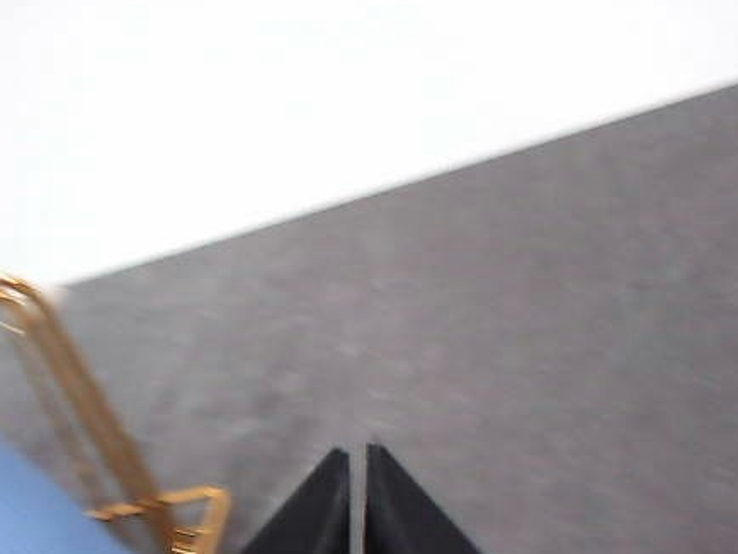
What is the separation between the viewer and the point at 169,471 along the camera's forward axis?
45.4cm

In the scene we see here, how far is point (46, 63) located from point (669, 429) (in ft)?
2.024

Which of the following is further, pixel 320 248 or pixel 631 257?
pixel 320 248

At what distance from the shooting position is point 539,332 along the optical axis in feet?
1.476

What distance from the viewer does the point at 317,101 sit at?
69.9 centimetres

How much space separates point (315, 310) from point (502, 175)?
21.8 centimetres

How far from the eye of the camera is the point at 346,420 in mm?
438

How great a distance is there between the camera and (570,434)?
0.370 meters

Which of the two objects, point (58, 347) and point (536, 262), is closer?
point (58, 347)

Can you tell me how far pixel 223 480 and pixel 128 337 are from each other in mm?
254

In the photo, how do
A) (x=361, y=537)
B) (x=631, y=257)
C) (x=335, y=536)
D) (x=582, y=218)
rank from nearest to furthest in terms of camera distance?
(x=335, y=536), (x=361, y=537), (x=631, y=257), (x=582, y=218)

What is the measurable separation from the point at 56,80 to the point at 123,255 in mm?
184

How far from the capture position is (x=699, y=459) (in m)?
0.331

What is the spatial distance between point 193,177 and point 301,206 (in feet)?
0.359

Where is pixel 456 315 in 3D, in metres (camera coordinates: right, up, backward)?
(0.057, -0.025, -0.498)

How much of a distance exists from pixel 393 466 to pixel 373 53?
60.4 cm

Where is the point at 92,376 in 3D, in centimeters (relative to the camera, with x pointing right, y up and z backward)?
(-21.8, -7.9, -60.2)

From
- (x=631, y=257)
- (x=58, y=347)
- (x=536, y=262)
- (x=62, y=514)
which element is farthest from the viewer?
(x=536, y=262)

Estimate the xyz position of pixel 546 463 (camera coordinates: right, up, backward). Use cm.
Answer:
(8.3, -8.7, -35.8)

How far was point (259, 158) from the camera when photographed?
28.80 inches

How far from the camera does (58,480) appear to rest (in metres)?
0.489

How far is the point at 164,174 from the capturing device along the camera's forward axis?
2.454 ft
